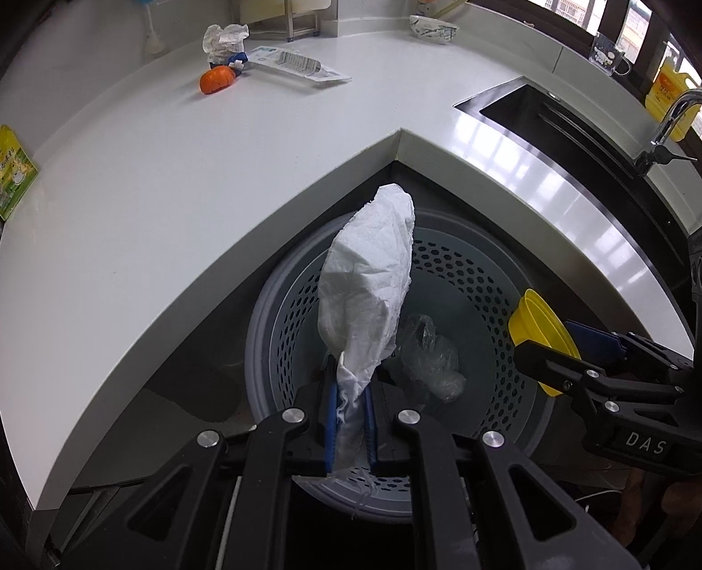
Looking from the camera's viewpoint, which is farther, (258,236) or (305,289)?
(305,289)

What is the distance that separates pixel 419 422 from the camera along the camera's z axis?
72 mm

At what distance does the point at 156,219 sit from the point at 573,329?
0.31 metres

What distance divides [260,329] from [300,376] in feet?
0.41

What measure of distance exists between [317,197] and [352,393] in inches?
5.32

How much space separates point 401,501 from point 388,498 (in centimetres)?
1.1

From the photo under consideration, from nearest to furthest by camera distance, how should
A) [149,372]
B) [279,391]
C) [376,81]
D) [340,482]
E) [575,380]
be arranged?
[575,380]
[149,372]
[340,482]
[279,391]
[376,81]

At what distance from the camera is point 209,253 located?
0.458 ft

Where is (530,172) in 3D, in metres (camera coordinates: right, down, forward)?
(0.161, -0.102, 0.194)

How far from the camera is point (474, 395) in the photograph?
0.29m

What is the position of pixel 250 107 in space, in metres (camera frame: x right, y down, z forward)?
(-0.099, -0.178, 0.219)

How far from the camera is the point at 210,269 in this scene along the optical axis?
139 mm

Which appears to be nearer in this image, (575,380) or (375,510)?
(575,380)

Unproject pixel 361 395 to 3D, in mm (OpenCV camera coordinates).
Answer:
(4, 40, 94)

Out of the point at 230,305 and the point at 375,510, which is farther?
the point at 230,305

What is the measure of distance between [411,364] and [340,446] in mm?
278

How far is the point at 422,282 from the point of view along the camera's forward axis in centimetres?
33.0

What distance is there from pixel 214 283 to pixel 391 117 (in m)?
0.20

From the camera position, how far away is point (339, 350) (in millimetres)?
100

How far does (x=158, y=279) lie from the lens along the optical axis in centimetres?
13.1

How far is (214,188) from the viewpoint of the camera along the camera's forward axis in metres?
0.16

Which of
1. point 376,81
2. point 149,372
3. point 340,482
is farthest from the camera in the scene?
point 376,81

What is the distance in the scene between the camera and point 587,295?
0.17 metres
